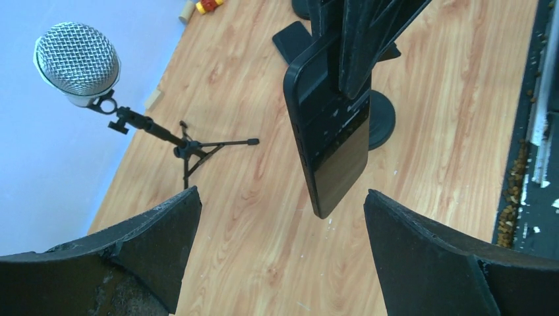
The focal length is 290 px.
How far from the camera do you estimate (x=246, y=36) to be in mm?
633

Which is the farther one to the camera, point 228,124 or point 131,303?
point 228,124

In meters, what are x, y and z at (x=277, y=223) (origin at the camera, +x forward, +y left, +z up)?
(0.476, 0.013, -0.105)

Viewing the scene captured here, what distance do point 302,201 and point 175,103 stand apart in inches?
14.95

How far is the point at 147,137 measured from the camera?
637 millimetres

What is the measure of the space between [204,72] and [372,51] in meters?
0.560

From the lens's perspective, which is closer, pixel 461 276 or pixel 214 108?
pixel 461 276

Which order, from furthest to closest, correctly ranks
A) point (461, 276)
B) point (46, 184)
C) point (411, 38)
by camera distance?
point (46, 184), point (411, 38), point (461, 276)

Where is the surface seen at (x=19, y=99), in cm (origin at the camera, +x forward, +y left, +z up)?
(47.0, 44.2, 10.3)

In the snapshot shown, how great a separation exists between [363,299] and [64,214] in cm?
59.2

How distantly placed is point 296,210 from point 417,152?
0.691ft

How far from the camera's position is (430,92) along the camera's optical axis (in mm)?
459

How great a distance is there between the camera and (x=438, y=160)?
1.388ft

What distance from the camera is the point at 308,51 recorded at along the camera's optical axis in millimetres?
134

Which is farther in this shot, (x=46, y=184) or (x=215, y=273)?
(x=46, y=184)

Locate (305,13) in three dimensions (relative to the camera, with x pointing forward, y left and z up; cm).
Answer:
(58.2, -4.3, 30.3)

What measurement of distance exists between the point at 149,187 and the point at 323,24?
1.825 ft

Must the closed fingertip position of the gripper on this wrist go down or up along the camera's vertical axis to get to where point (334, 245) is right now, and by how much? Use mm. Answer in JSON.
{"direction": "down", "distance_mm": 113}

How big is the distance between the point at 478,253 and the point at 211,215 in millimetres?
493

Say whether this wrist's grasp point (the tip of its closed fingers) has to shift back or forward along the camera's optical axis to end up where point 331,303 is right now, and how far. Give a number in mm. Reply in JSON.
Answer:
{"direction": "forward", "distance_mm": 262}

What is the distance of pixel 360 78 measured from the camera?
155 mm

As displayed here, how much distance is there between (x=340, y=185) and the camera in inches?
8.80

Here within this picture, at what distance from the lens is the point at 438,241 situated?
0.084 metres

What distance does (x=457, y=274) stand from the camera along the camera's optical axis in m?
0.071

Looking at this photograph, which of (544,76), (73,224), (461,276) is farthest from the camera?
(73,224)

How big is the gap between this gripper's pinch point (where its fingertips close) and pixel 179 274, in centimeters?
6.1

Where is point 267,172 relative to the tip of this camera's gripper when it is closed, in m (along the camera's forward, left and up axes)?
(0.362, 0.030, -0.003)
